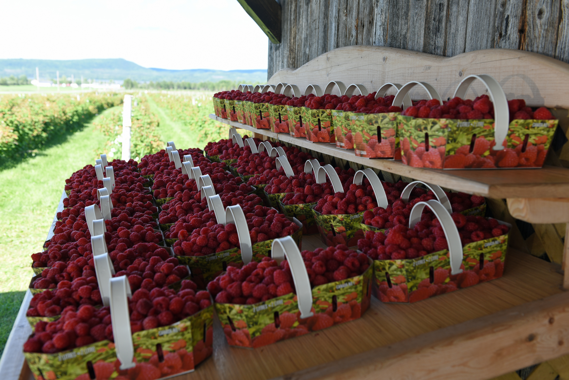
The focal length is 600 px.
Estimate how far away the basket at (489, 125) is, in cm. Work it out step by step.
Endpoints: (398, 125), (557, 122)
Physical span ≈ 25.6 cm
Span in the image = √((557 − 398)² + (125 − 122)²) = 159 px
Depth = focal length × physical span ÷ span in the image = 600 × 25.6 ÷ 159 = 96.6 cm
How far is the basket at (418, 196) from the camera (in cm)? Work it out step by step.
Endpoints: (363, 217), (484, 199)
Physical span ≈ 25.7 cm
Span in the image = √((484 − 363)² + (217 − 199)²) = 122 px
Depth = focal length × physical span ÷ span in the image = 600 × 25.7 ÷ 122 = 126.4 cm
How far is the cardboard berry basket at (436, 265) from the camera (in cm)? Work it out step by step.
Endpoints: (373, 285), (506, 253)
Physical span ≈ 24.1 cm
Span in the image = √((506 − 373)² + (285 − 253)²) = 137 px
Depth = focal length × physical span ÷ span in the image = 600 × 24.1 ÷ 137 = 105.5 cm
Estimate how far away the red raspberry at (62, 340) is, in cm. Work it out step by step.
Endpoints: (52, 340), (70, 340)
Physical span ≈ 2.4 cm
Span in the image = 70 − 52 = 18 px
Depth = focal length × physical span ÷ span in the image = 600 × 2.4 ÷ 18 = 80.0 cm
